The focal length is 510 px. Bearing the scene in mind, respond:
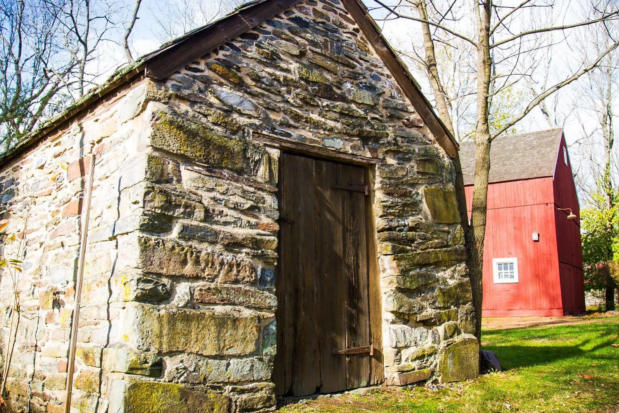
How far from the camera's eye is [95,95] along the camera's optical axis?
5028 mm

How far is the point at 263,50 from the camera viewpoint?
5.26 meters

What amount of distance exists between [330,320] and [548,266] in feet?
47.2

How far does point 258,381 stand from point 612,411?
10.5 ft

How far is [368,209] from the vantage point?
590 cm

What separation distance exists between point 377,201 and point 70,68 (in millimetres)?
16435

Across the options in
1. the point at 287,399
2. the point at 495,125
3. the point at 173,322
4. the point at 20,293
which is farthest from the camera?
the point at 495,125

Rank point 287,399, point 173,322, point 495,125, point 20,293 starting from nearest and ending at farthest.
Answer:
point 173,322 < point 287,399 < point 20,293 < point 495,125

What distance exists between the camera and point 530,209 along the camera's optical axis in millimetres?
18035

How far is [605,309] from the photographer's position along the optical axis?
21.9m

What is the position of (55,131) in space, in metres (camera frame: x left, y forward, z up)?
(3.01, 5.97, 0.89)

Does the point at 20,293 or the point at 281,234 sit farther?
the point at 20,293

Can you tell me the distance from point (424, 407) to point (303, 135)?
2950mm

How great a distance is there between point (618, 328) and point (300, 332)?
8.49 metres

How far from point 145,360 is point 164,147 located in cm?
172

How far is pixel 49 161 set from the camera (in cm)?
600

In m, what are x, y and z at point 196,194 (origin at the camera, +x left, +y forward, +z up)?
(0.99, 4.43, 0.11)

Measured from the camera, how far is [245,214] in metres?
4.71

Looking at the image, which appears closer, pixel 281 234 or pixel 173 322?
pixel 173 322

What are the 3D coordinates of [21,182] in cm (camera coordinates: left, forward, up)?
(380, 668, 31)

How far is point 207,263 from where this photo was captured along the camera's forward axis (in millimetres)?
4361

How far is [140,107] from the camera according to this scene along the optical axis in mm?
4393

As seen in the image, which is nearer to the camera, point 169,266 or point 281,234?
point 169,266
